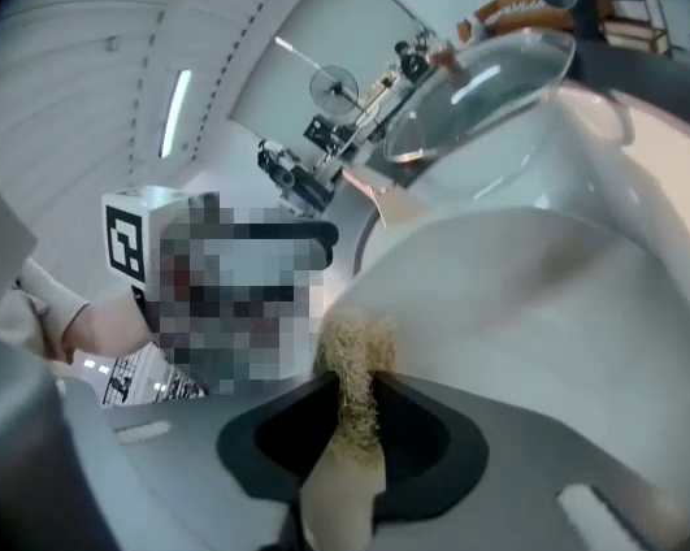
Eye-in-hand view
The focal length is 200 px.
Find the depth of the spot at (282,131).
It's 302.1 cm away.
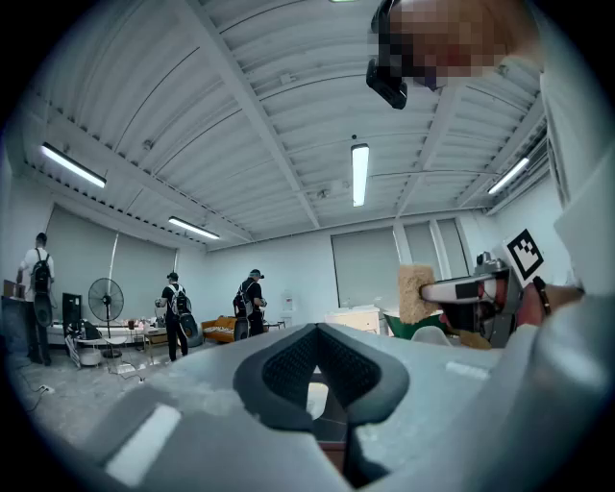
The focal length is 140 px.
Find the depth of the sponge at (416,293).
It's 18.4 cm away.
